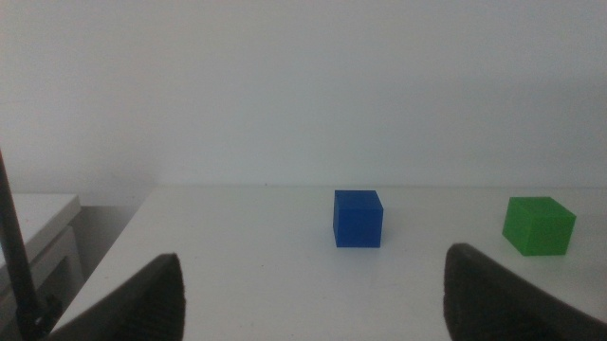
[request] If the photo were cut vertically halfway between the blue cube near [357, 206] and the green cube near [538, 224], would the green cube near [538, 224] be on the right or left piece?
[reply] right
[request] If the gripper were lined up over the green cube near [538, 224] but meant to reach the blue cube near [357, 206], which way should it shift in the image, left or right?
[reply] left
